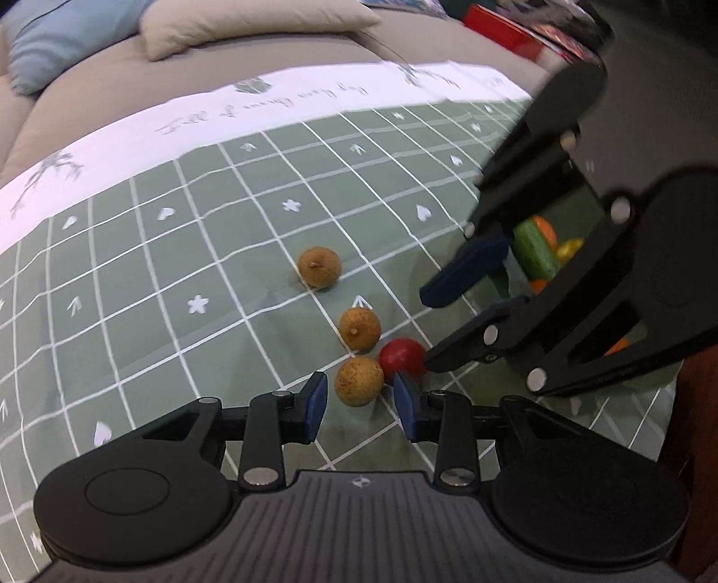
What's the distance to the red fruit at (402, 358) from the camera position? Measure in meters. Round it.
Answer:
0.18 m, roughly.
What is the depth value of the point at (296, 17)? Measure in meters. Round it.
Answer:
Estimated at 0.44 m.
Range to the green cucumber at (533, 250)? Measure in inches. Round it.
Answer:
The depth is 8 in.
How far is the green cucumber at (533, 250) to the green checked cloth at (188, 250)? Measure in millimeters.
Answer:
My estimate is 243 mm.
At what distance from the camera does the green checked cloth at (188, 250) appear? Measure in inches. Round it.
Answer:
9 in.
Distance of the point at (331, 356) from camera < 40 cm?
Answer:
yes
